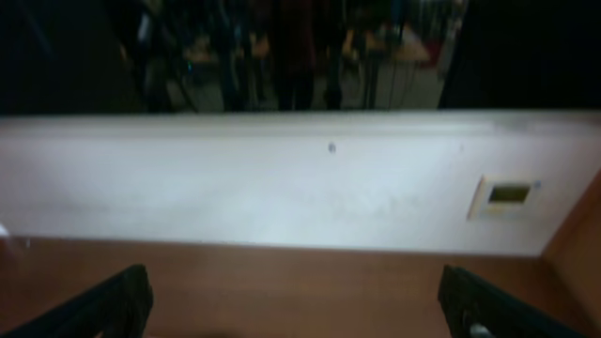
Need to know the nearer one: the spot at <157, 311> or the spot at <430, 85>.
the spot at <430, 85>
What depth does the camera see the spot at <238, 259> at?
858 mm
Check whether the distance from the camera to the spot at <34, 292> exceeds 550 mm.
yes
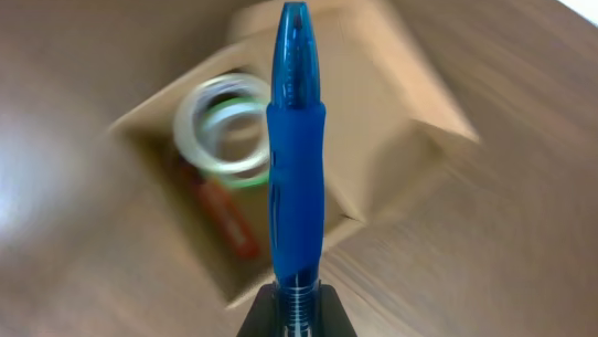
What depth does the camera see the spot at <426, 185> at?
405 mm
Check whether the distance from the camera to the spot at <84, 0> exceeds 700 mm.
no
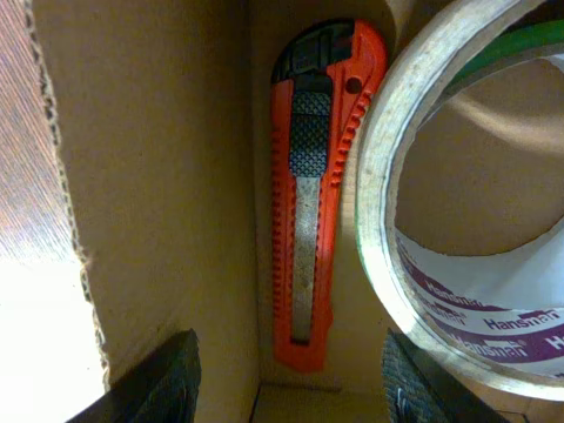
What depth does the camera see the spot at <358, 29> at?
115 mm
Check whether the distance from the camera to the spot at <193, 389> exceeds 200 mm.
no
